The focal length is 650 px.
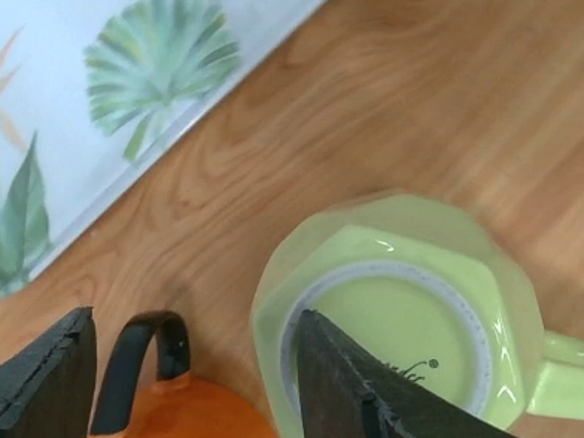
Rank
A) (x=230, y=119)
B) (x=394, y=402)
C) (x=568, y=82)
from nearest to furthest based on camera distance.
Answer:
(x=394, y=402) < (x=568, y=82) < (x=230, y=119)

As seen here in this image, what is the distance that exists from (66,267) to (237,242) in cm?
8.2

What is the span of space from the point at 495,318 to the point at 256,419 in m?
0.147

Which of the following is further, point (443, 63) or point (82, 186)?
point (82, 186)

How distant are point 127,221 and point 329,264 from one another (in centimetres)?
15.0

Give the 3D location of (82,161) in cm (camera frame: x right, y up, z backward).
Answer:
(-9.3, 2.5, -27.7)

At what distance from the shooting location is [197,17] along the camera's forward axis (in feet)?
0.871

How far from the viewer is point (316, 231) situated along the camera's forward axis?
163mm

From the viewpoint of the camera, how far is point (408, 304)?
0.151 metres

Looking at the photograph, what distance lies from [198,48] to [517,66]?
122 mm

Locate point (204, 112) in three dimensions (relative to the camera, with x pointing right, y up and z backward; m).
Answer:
(-0.035, 0.041, -0.252)

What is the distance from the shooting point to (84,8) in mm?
274

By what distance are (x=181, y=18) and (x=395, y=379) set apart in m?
0.205

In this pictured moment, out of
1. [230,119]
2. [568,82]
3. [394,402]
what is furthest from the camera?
[230,119]

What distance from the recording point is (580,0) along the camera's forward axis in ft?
0.809

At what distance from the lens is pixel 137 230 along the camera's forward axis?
0.912 feet

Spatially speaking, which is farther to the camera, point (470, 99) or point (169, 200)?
point (169, 200)

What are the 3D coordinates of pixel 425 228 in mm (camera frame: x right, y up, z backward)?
(31, -2, -158)

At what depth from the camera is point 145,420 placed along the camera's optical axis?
0.224m

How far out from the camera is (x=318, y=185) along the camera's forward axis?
26.4 cm

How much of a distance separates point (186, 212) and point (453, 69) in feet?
0.390

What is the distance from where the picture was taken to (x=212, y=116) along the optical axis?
271mm
